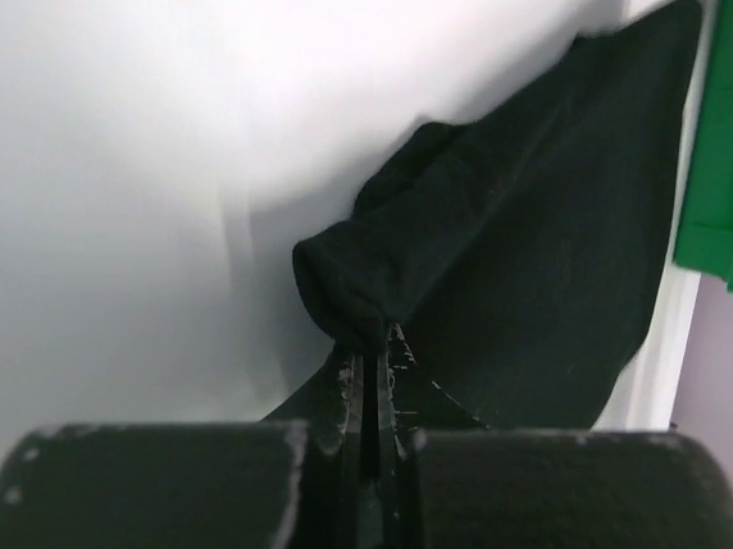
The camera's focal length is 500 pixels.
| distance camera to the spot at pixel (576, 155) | 23.9cm |
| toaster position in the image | toaster not visible |
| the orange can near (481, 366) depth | not found |
